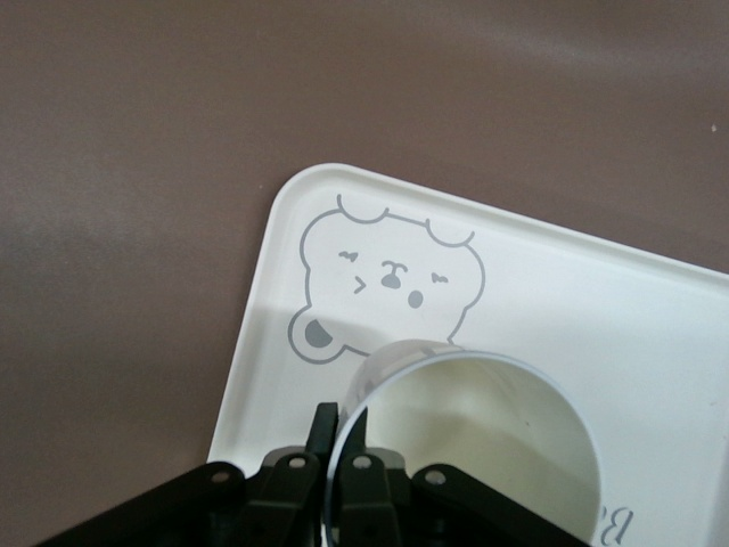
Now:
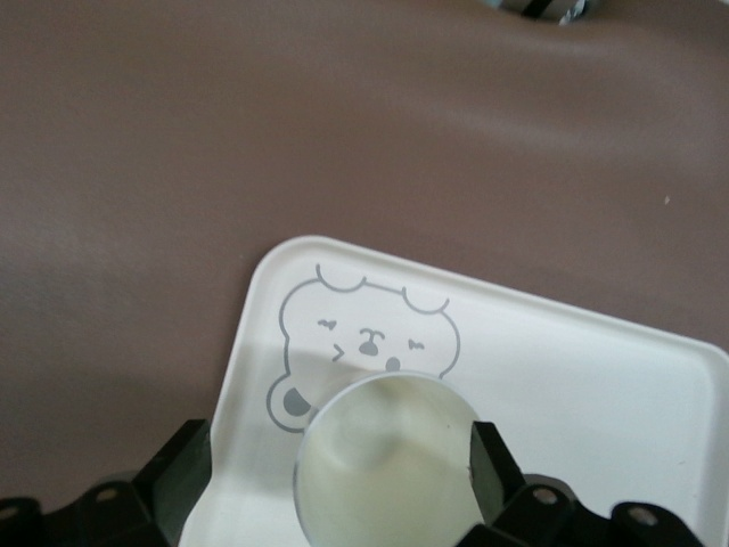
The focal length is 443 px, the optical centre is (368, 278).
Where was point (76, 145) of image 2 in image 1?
[86, 69]
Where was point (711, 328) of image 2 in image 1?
out of view
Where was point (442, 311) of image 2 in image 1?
[467, 244]
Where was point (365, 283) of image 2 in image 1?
[387, 214]
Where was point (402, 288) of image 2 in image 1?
[426, 220]
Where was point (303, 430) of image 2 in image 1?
[325, 362]
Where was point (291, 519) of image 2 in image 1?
hidden
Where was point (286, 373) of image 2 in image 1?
[307, 304]
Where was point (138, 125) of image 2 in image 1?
[149, 48]
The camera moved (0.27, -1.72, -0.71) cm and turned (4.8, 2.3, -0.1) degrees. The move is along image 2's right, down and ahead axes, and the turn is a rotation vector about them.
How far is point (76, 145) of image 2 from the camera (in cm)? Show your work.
In image 1: (86, 69)
Lens distortion: small
Corrected for the turn = (86, 69) rotated by (-4.8, -2.3, 0.1) degrees = (71, 107)
Parallax in y = 107 - 145 = -38 px
Pixels from centre = 107 - 278 = -171 px
Depth = (focal length * move down - pixels from centre * move ahead) / parallax = (443 * (-1.72) - (-171) * (-0.71)) / (-38) = (-761.96 - 121.41) / (-38) = -883.37 / (-38) = 23.2 cm
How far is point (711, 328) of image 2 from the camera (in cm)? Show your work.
In image 1: out of view, so can't triangulate
Depth by eye ~ 28.8 cm
